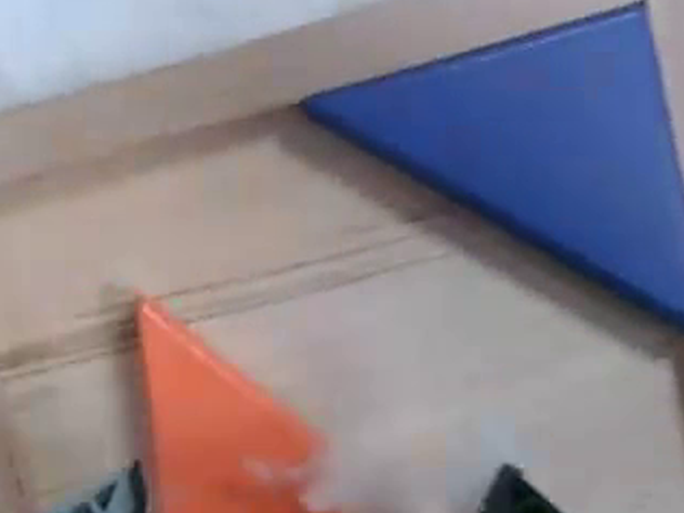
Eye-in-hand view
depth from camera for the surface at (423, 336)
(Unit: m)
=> 0.143
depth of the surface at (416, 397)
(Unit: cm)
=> 14.4
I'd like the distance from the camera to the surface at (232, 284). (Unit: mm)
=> 138
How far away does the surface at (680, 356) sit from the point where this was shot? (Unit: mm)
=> 150
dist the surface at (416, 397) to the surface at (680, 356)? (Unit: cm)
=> 3.9
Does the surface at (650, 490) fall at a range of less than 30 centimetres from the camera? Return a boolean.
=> True
